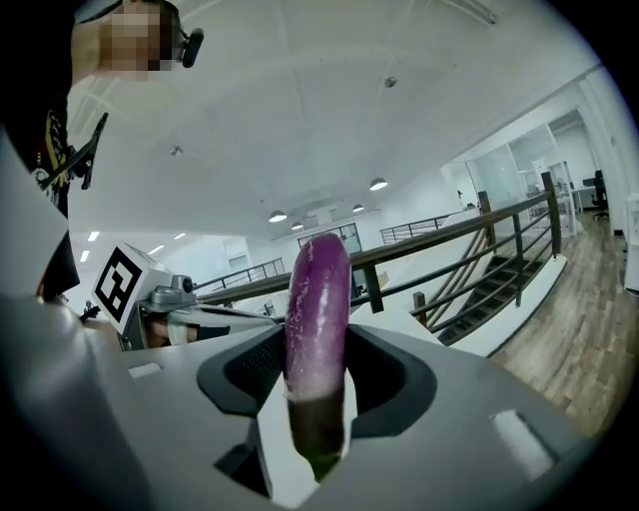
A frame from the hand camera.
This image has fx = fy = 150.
Q1. Is the surface at (415, 295) less than 100 cm from the camera? (yes/no)
A1. no

Q2. What's farther from the viewpoint: the surface at (430, 287) or the surface at (375, 321)?
A2. the surface at (430, 287)

Q3. Guess how far the surface at (450, 288) is from the lens. I need it in centimeters.
A3. 229 cm

Q4. Tell me the distance from the viewpoint to the surface at (455, 249). I need it in centimeters.
A4. 225 cm

Q5. distance the surface at (430, 287) and the surface at (415, 295)
I need it in centimeters.
A5. 42 cm

